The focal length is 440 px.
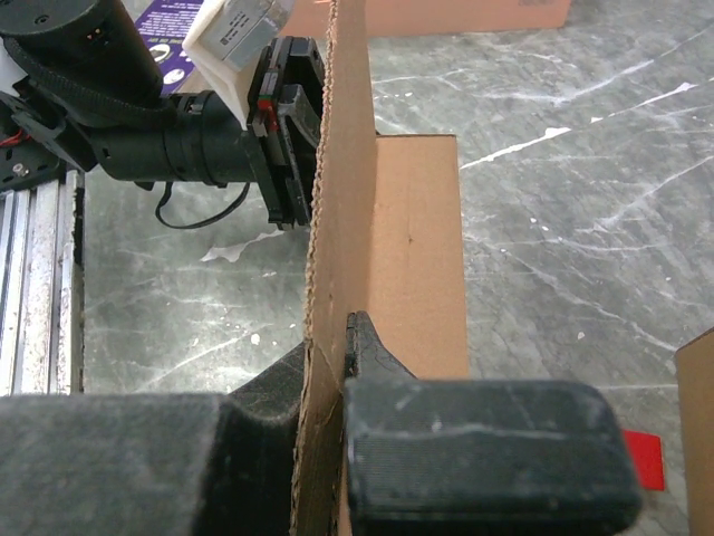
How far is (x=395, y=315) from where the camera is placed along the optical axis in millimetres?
206

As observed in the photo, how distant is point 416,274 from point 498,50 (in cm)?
31.3

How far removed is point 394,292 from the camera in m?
0.214

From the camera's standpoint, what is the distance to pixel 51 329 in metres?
0.350

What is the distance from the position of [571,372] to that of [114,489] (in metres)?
0.297

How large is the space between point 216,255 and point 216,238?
0.017 m

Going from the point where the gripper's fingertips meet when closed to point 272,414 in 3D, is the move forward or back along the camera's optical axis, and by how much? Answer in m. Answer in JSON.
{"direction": "back", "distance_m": 0.110}

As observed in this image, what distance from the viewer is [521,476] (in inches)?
1.18

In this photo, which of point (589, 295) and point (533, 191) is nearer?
point (589, 295)

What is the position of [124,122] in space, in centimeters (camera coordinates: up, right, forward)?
(8.1, -13.7, 24.7)

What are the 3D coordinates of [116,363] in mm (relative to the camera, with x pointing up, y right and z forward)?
(-74, -188, 329)

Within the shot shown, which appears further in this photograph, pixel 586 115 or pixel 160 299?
pixel 586 115

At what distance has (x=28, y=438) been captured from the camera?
3.2 centimetres

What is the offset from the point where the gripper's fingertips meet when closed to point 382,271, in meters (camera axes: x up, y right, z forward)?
(0.013, 0.011, 0.069)

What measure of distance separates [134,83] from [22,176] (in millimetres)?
277

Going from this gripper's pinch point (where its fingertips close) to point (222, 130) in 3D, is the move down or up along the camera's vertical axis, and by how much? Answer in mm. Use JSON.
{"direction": "up", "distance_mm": 95}

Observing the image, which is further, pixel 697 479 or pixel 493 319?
pixel 493 319

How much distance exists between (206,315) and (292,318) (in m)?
0.069

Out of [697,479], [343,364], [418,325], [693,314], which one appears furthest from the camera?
[693,314]

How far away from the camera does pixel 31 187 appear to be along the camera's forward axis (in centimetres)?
43.0

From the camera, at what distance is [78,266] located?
0.379 m

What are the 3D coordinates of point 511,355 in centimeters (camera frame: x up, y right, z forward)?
(-6.0, 9.7, 29.1)

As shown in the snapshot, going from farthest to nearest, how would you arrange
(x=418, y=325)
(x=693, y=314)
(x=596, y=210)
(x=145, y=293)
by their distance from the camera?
(x=145, y=293) → (x=596, y=210) → (x=693, y=314) → (x=418, y=325)

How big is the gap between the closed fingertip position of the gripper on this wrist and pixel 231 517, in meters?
0.116

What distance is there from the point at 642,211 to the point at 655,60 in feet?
0.550

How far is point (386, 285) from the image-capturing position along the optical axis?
21.5 cm

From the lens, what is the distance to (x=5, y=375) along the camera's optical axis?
1.105 ft
